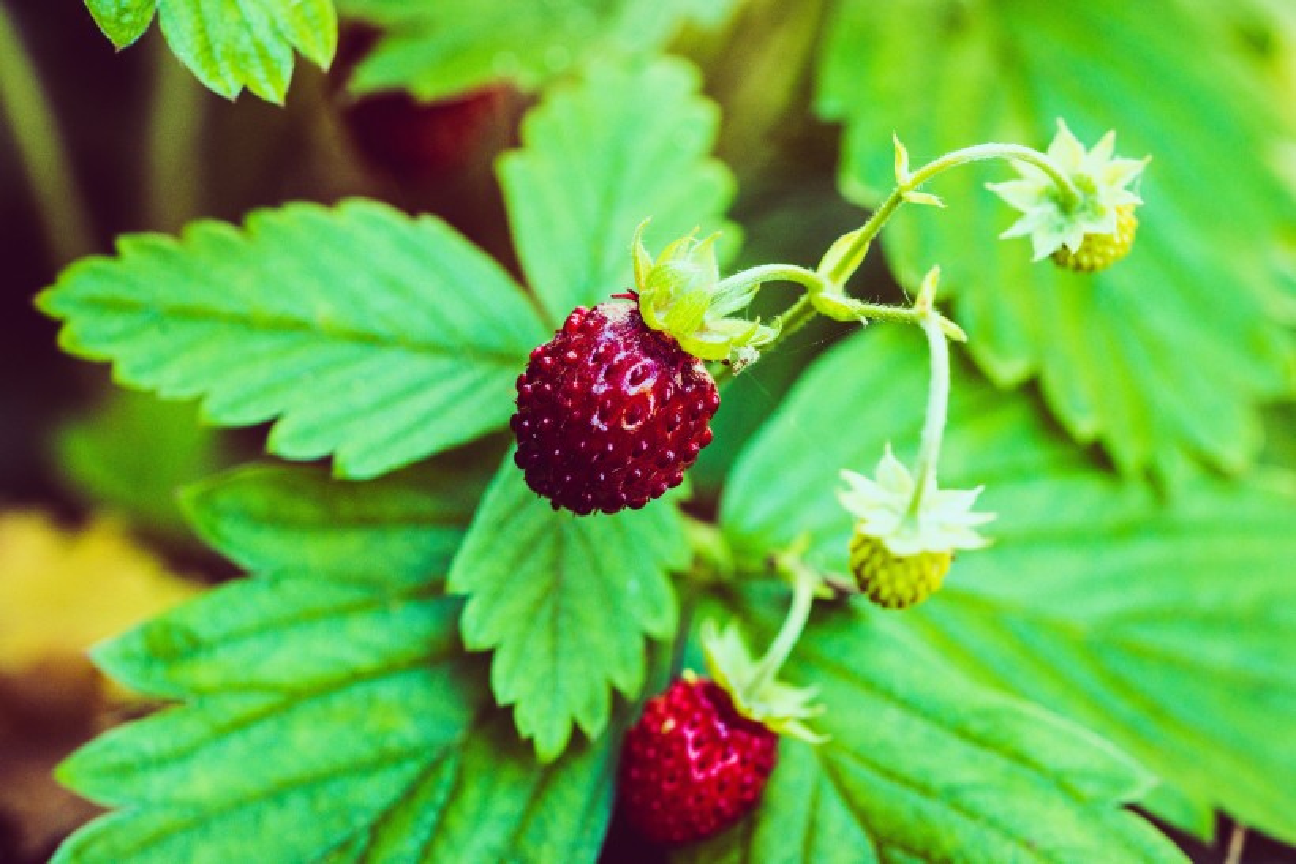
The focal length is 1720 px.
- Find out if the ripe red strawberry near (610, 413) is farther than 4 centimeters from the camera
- yep
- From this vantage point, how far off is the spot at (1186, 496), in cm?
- ~15.2 centimeters
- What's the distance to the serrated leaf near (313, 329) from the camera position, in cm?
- ~13.0 centimeters
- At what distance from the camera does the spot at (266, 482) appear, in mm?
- ~130 millimeters
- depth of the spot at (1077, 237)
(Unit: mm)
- ~107 millimeters
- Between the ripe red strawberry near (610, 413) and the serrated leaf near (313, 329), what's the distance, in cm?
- ~3.4 centimeters
